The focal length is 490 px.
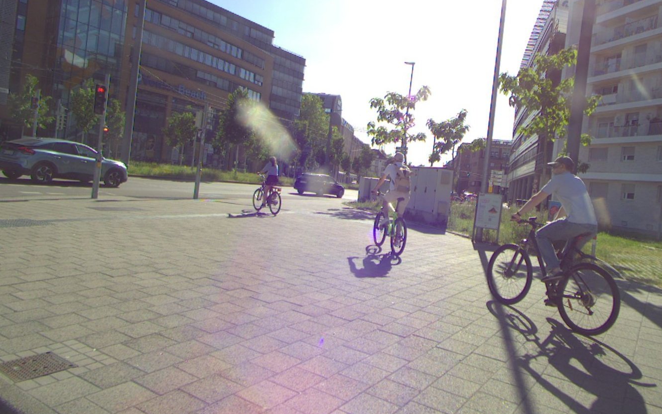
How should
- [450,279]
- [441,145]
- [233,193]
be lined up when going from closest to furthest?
[450,279]
[233,193]
[441,145]

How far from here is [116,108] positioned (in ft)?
197

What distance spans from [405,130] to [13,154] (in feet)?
51.9

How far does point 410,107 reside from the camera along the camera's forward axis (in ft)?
76.5

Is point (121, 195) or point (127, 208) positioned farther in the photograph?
point (121, 195)

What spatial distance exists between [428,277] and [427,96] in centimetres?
1832

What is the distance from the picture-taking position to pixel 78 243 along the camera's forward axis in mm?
7621

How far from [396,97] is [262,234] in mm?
14410

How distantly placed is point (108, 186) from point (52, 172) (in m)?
2.23

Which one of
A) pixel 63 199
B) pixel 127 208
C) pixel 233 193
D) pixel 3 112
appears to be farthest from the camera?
pixel 3 112

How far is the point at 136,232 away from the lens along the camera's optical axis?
8.98 m

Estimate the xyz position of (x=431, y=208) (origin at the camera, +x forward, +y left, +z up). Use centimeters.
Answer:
(1635, -341, -4)

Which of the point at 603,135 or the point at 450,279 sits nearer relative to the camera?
the point at 450,279

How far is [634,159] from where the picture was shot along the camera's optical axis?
125 feet

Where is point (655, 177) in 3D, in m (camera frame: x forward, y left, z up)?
(36.02, -25.26, 2.16)

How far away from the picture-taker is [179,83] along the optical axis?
7982 cm

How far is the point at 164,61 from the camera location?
7706cm

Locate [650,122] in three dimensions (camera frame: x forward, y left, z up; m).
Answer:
(36.60, -25.36, 6.45)

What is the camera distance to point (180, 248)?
7854 mm

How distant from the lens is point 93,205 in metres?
13.1

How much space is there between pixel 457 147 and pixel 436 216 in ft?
55.4

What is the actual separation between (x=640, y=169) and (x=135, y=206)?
38492 mm

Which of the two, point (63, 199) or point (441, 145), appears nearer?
point (63, 199)
